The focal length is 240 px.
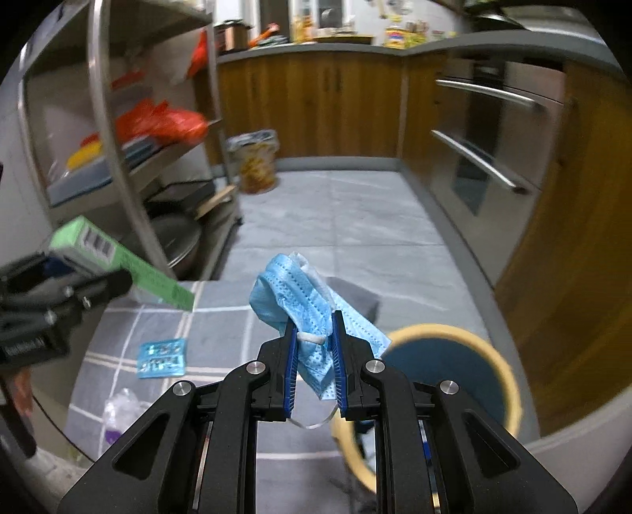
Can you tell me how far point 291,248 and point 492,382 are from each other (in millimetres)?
764

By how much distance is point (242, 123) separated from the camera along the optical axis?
122.0 cm

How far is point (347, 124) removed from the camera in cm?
123.3

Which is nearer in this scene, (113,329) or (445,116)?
(113,329)

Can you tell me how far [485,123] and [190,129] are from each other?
0.802 metres

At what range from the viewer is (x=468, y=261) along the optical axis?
70.0 centimetres

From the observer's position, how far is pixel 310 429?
0.252m

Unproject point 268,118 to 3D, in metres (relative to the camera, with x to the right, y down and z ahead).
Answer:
(-0.281, -0.820, 1.206)

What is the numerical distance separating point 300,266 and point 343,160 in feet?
4.637

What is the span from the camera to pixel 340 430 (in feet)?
0.743

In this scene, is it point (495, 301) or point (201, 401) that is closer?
point (201, 401)

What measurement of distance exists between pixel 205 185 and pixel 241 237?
0.271m

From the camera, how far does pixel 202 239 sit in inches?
30.08

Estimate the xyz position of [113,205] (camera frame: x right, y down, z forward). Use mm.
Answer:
(-732, -203, 631)

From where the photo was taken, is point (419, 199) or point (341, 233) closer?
point (341, 233)

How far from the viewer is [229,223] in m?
0.859

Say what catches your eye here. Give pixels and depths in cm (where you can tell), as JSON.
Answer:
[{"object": "clear wrapper", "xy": [118, 407]}, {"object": "crumpled blue face mask", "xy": [304, 300], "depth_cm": 12.0}]

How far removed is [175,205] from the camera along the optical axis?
70.0 centimetres
